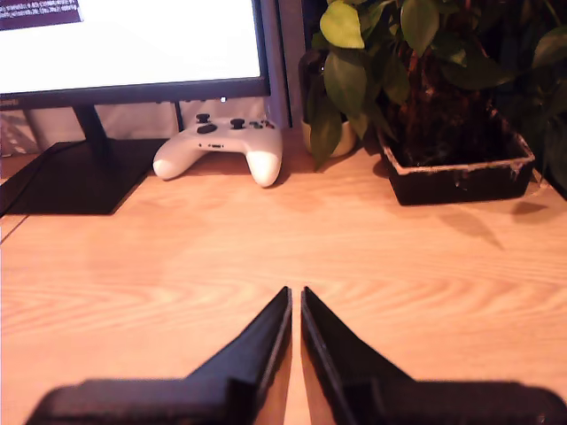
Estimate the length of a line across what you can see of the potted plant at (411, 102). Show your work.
Physical size ≈ 19.7 cm
Endpoints: (306, 102), (493, 102)
Apparent size = 493 − 306 = 187 px
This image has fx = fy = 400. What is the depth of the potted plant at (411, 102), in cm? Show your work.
Depth = focal length × physical size ÷ apparent size = 400 × 19.7 ÷ 187 = 42.1 cm
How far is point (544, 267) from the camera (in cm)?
30.6
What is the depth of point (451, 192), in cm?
37.5
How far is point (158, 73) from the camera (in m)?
0.38
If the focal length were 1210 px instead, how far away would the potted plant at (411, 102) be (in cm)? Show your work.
Depth = focal length × physical size ÷ apparent size = 1210 × 19.7 ÷ 187 = 127.5 cm
